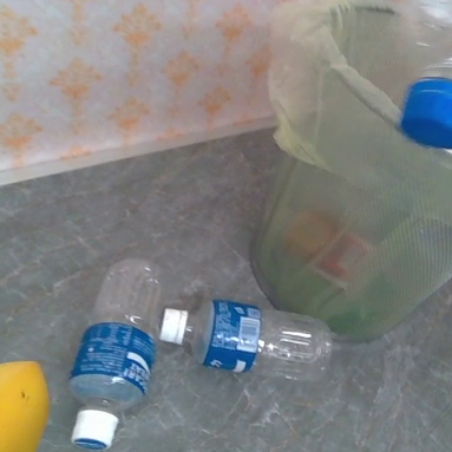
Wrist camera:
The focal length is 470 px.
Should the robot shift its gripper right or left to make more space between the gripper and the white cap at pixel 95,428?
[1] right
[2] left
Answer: 1
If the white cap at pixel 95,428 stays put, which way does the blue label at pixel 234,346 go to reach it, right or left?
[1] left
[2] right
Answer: 1
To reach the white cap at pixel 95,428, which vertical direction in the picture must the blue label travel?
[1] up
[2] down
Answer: 2
